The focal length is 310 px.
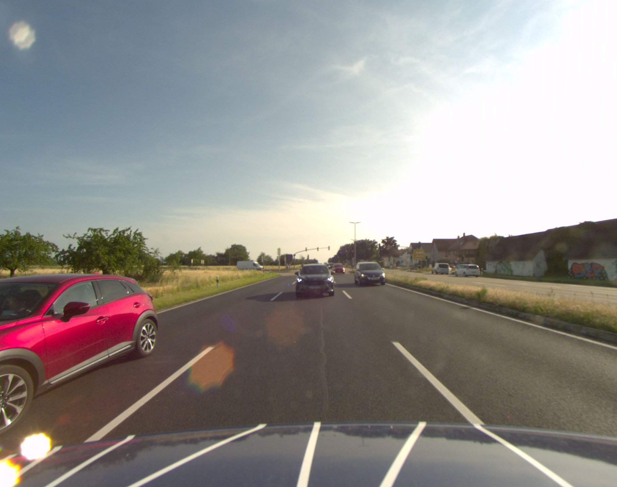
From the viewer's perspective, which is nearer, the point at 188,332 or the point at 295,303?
the point at 188,332

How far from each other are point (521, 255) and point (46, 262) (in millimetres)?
58548

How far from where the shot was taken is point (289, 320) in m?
9.30

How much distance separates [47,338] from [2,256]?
37.2 m

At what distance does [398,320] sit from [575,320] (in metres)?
3.99

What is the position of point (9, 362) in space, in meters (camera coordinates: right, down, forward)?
(-2.93, 1.18, 3.07)

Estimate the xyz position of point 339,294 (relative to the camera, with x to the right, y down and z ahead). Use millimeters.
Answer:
(1684, 2770, 16486)

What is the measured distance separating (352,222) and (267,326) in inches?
1797

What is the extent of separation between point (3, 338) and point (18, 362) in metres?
0.34

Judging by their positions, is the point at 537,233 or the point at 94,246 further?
the point at 537,233

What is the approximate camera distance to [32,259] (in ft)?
105

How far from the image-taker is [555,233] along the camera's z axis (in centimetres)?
4065

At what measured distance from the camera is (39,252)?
31464mm

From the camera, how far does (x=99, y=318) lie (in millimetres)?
4448

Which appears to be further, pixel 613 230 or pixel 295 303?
pixel 613 230

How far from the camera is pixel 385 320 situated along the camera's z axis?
8.82 meters

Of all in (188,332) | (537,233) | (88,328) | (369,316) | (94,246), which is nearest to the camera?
(88,328)

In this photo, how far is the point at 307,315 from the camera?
1015 cm

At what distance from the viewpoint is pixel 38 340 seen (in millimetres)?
3456

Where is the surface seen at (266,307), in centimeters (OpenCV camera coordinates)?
(-166, 261, 1241)

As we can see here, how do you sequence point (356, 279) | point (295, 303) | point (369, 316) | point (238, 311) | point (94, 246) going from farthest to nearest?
point (94, 246) → point (356, 279) → point (295, 303) → point (238, 311) → point (369, 316)

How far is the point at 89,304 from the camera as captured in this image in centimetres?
456

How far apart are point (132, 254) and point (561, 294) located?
109 ft
